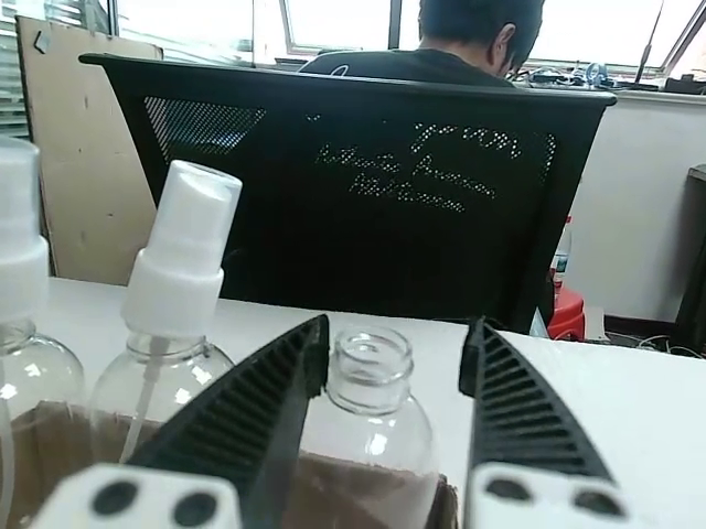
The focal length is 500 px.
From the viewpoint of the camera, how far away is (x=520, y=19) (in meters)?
0.777

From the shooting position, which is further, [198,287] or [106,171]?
[106,171]

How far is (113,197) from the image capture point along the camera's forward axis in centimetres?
115.7

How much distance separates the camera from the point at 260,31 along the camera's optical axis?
2.094m

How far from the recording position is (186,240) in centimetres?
11.8

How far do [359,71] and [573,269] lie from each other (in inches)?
61.38

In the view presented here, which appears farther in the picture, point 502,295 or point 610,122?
point 610,122

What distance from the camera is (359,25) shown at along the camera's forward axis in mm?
2024

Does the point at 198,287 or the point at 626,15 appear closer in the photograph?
the point at 198,287

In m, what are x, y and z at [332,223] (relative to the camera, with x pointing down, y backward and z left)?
(-0.037, -0.505, 0.015)

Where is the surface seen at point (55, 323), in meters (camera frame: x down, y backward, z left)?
(0.047, -0.367, 0.213)

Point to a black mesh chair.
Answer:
(353, 187)

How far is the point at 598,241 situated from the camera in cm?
193.1

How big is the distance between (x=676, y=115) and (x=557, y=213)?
65.63 inches

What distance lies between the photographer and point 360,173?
18.58 inches

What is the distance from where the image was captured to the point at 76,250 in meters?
1.083

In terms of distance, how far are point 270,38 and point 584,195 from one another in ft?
4.628

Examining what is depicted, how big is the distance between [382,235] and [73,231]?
2.726ft

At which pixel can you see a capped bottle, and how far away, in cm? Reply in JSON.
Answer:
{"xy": [178, 320], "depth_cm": 12.4}
